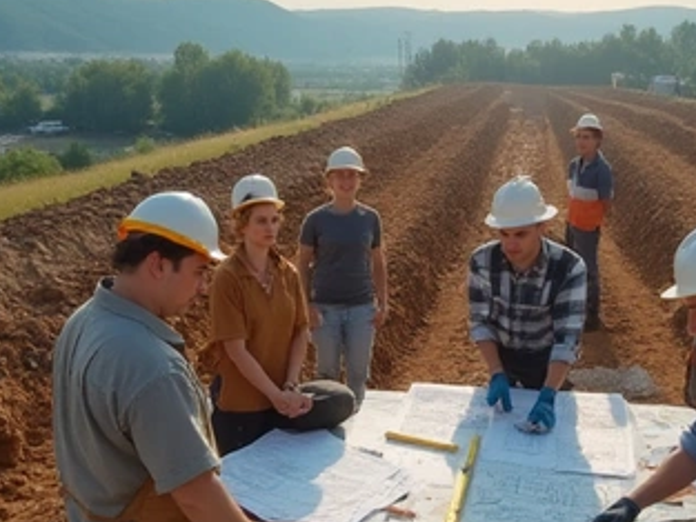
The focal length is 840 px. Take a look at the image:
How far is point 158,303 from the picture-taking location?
2.46m

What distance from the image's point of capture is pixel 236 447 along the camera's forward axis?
13.5 feet

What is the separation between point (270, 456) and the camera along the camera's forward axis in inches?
146

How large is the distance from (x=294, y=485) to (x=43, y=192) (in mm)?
12942

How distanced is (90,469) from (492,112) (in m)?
40.4

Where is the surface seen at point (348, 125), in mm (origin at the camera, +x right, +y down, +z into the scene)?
(35, -4495, 27893)

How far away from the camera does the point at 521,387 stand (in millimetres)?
4565

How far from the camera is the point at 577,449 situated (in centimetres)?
378

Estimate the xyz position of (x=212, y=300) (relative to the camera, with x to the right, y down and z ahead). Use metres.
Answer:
(-0.62, 0.19, 3.98)

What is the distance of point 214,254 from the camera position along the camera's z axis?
101 inches

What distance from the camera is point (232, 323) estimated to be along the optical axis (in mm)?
3966

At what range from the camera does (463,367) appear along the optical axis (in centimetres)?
823

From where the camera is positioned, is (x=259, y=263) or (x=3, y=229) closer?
(x=259, y=263)

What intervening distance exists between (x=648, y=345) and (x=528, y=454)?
560 centimetres

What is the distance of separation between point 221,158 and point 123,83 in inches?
2599

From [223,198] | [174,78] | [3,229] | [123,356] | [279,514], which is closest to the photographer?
[123,356]

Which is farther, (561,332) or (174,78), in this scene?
(174,78)

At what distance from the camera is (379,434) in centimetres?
398

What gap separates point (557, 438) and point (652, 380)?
4.42 meters

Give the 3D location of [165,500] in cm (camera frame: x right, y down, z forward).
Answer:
(-53, 70, 252)

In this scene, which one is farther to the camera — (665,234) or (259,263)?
(665,234)

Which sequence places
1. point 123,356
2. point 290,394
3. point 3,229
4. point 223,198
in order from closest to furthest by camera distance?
point 123,356 → point 290,394 → point 3,229 → point 223,198

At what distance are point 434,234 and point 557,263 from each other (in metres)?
8.54
